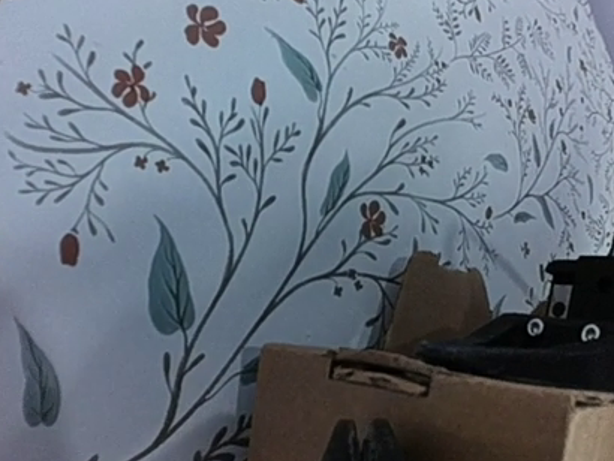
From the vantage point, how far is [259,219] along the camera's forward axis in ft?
0.536

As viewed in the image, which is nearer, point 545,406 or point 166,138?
point 545,406

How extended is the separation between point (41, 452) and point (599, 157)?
468 millimetres

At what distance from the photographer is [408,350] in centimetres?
19.4

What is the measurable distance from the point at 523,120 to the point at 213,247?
24.1cm

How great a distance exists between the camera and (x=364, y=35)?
0.210m

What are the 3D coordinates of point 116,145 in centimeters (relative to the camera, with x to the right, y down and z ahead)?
(-5.4, -2.3, 13.5)

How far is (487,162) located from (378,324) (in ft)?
0.411

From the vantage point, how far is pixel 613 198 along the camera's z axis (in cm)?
42.6

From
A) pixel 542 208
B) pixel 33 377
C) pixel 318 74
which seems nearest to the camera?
pixel 33 377

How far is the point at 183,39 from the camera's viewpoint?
0.152m

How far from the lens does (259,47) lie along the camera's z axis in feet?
0.563

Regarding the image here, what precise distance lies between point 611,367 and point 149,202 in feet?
0.437

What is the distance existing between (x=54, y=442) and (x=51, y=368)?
19mm

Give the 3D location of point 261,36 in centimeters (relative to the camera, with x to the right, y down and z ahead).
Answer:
(-1.7, -6.9, 17.3)

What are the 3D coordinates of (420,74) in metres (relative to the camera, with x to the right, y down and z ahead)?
(0.054, -0.075, 0.234)

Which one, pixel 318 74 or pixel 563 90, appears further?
pixel 563 90

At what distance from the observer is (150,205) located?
140 mm

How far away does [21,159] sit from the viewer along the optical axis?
11.7 centimetres

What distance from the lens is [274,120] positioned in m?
0.173

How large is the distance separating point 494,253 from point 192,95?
17.9 centimetres

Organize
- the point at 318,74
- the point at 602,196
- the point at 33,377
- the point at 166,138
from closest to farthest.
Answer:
the point at 33,377, the point at 166,138, the point at 318,74, the point at 602,196

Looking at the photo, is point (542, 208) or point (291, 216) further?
point (542, 208)
